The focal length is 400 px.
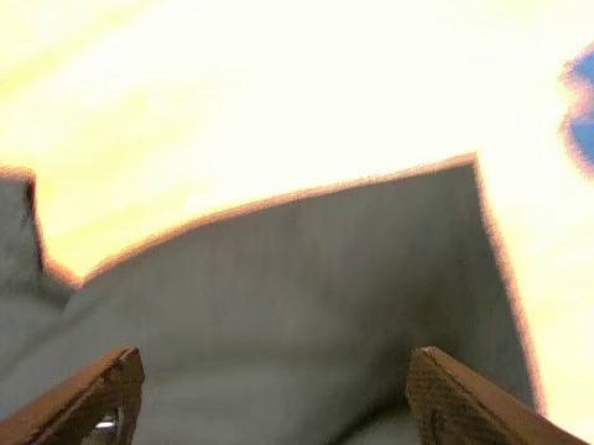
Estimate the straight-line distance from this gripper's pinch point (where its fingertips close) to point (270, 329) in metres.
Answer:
0.194

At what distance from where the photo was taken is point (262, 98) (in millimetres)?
295

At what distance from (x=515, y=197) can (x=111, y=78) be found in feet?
1.046

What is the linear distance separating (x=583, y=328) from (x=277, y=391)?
7.50 inches

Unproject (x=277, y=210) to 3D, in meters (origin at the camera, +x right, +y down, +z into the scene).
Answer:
(-0.014, -0.008, 0.287)

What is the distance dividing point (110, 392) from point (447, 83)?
10.18 inches

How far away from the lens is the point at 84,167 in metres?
0.334

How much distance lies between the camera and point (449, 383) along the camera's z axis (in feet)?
0.254

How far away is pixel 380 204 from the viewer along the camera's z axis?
269mm

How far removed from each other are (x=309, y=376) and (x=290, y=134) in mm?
169

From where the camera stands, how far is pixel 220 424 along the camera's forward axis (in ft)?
0.947

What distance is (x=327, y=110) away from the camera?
0.281 m

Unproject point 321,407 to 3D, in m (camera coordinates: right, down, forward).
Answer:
(0.016, 0.125, 0.271)

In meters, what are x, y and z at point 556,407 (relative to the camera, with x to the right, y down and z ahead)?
(0.148, 0.106, 0.237)

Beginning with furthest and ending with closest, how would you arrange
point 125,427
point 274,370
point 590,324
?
point 274,370 > point 590,324 > point 125,427

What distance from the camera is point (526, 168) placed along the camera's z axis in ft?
0.813

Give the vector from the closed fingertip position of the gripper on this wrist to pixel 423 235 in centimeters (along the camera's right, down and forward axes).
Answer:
(8.6, -2.6, 16.6)

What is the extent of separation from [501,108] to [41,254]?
37.6cm

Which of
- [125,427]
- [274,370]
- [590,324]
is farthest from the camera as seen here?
[274,370]

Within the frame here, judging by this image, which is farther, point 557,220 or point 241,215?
point 241,215

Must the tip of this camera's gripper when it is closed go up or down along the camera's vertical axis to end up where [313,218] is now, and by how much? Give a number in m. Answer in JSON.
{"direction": "up", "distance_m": 0.037}

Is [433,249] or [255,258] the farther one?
[255,258]

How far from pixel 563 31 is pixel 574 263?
5.45 inches

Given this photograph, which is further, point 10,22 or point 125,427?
point 10,22

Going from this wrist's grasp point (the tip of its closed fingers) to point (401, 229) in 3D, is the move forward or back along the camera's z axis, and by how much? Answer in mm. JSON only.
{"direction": "forward", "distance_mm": 170}

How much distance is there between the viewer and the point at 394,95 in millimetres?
270

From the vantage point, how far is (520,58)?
9.91 inches
